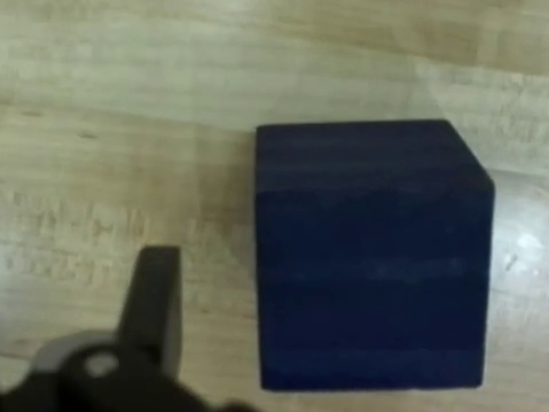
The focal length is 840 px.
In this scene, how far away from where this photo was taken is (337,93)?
21.9cm

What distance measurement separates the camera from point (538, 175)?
0.227 m

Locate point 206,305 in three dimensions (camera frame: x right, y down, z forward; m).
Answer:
(-0.019, 0.028, 0.240)

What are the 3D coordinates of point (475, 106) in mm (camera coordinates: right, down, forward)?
(52, -26, 220)

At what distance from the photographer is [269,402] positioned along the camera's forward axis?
25.2 cm

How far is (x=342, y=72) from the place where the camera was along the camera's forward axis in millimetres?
217

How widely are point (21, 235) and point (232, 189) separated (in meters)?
0.060

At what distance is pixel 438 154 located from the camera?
196mm

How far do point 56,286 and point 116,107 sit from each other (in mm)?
56

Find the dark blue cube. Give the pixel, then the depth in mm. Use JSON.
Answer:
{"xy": [373, 266], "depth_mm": 181}

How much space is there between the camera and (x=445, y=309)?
7.24 inches

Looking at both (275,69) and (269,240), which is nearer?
(269,240)

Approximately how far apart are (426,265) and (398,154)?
0.030 meters

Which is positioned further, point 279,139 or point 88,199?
point 88,199

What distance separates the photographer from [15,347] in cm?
24.5

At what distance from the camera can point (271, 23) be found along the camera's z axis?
0.212 meters

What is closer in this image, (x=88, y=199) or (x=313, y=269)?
(x=313, y=269)

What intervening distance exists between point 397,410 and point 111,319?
3.49 inches
